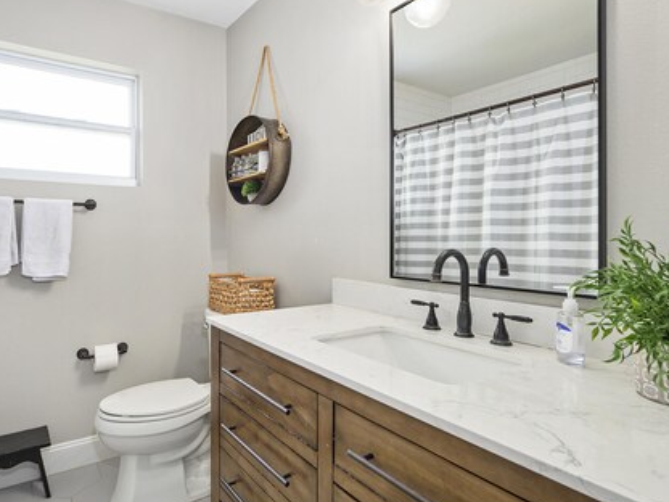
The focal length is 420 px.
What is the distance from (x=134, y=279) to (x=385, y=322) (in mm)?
1533

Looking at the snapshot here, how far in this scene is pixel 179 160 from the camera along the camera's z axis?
244 cm

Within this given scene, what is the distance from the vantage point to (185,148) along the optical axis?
2457 millimetres

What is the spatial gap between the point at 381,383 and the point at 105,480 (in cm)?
190

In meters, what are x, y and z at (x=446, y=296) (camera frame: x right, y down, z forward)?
(0.35, 0.14, 1.45)

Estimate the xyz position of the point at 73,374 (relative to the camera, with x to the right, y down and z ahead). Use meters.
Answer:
(-1.38, 0.65, 2.12)

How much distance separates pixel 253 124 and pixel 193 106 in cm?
56

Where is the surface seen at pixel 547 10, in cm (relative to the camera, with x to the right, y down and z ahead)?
(57, -66, 120)

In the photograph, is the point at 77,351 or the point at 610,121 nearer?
the point at 610,121

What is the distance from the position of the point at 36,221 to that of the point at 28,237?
9cm

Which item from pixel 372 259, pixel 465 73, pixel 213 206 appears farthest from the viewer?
pixel 213 206

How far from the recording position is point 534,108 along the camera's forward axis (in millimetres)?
1248

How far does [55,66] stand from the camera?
2.06 metres

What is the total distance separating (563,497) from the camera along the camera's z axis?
24.9 inches

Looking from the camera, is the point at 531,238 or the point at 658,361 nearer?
the point at 658,361

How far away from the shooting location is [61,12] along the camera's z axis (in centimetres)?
200

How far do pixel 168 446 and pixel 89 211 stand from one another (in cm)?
125

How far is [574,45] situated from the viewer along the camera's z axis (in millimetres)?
1148

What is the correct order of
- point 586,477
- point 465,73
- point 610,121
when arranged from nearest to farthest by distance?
point 586,477
point 610,121
point 465,73

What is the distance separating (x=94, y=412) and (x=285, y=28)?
7.47 ft

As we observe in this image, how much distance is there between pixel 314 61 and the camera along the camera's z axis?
1937mm

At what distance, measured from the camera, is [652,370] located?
892 mm

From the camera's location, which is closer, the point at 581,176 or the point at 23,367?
the point at 581,176
